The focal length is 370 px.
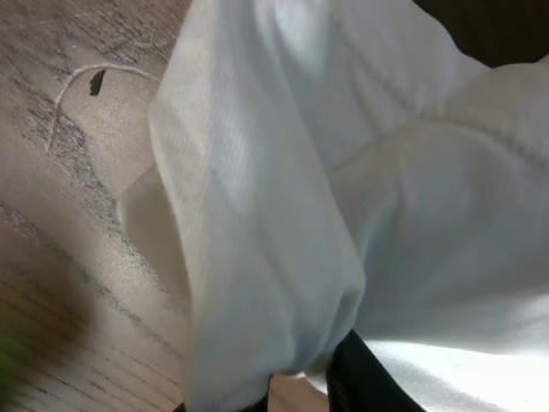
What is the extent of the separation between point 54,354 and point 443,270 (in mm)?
134

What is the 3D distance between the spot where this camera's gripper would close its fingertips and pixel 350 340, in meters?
0.02

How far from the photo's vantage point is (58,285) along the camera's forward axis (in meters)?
0.12

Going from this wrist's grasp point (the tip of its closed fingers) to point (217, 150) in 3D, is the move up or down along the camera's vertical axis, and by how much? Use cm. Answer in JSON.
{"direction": "up", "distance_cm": 4.8}

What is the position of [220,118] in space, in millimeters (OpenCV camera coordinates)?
(-14, -22, 95)

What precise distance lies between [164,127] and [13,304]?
7.6 cm

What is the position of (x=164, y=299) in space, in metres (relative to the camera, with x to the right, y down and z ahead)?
(-0.036, 0.030, 0.123)

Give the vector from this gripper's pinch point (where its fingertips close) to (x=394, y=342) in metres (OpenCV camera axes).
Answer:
(0.040, 0.017, 0.040)

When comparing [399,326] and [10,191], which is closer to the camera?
[10,191]

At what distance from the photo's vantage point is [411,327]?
132 millimetres

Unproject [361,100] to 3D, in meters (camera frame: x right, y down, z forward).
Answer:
(0.024, -0.029, 0.099)

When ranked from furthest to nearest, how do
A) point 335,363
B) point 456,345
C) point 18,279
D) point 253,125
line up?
point 456,345 > point 18,279 > point 253,125 > point 335,363

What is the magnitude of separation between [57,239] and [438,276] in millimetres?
120

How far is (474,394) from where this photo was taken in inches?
5.94

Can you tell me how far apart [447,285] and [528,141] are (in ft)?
0.17

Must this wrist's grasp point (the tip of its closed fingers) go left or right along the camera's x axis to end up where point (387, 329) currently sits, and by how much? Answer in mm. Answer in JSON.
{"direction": "right", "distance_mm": 36}

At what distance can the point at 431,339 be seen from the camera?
0.444 ft

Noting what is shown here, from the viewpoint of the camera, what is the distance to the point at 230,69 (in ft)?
0.30

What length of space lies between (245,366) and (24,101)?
0.08m

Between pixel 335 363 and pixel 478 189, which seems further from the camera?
pixel 478 189

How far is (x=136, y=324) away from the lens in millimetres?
126

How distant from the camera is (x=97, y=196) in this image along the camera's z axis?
4.21 inches

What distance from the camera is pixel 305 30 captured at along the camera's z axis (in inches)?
3.55

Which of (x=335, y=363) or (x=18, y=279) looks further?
(x=18, y=279)

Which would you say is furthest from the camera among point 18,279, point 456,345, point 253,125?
point 456,345

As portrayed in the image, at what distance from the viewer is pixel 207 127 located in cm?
9.6
